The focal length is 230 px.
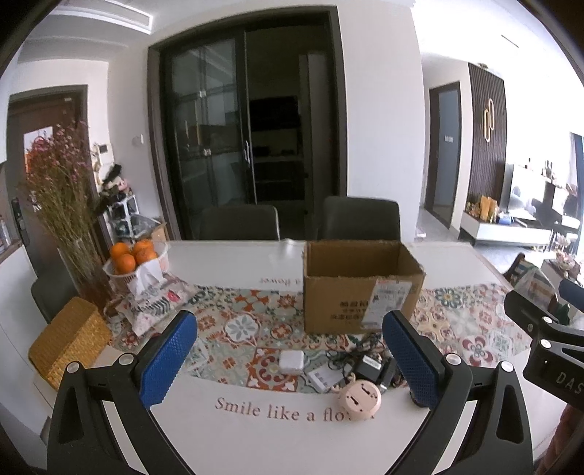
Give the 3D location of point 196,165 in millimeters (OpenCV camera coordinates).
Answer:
(-788, -706, 1704)

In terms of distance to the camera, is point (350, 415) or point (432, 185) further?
point (432, 185)

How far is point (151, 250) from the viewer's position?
63.4 centimetres

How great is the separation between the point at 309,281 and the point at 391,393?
264mm

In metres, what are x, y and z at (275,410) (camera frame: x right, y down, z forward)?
(-0.024, 0.276, 0.309)

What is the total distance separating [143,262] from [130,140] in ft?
5.568

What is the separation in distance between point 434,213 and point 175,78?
3984 millimetres

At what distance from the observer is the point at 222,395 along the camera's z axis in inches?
13.16

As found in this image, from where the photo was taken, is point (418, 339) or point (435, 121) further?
point (435, 121)

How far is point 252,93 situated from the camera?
2.355 meters

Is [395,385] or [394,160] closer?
[395,385]

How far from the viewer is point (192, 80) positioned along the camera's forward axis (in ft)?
4.362

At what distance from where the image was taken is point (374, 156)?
1.423 m

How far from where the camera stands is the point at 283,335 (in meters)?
0.465

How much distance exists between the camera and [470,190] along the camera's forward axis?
2.075 meters

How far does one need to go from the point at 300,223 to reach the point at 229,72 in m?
1.987

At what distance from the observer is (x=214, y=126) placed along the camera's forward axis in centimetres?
153.6

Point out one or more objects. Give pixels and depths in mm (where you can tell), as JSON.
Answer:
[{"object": "white cube charger", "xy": [291, 362], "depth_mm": 371}, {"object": "open cardboard box", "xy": [360, 288], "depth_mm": 382}, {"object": "tissue pack", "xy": [153, 296], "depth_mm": 493}, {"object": "wicker box", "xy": [69, 341]}]
